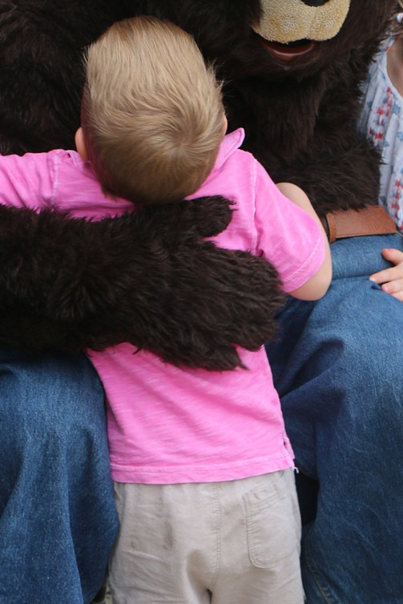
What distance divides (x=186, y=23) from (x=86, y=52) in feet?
0.48

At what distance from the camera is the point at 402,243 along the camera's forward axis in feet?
7.40

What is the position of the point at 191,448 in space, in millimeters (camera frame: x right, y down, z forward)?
(-13, 193, 1863)

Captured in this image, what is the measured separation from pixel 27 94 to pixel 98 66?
0.25 metres

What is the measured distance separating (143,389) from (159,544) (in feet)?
0.68

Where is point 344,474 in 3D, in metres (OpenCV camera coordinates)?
(0.20, 0.24, 1.97)

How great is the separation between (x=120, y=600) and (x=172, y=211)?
0.54m

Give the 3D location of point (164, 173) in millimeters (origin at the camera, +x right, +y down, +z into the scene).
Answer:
(-47, -163, 1780)

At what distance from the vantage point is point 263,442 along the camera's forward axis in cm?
190

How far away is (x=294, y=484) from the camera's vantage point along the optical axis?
6.50 feet

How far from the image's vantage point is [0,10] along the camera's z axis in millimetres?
2036

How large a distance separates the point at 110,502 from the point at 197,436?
14 cm

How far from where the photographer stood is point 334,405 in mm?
1974

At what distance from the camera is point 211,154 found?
180 cm

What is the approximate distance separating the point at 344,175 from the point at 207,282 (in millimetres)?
486

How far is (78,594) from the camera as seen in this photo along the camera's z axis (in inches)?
72.6

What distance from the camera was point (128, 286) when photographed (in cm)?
182

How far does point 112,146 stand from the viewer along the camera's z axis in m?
1.76
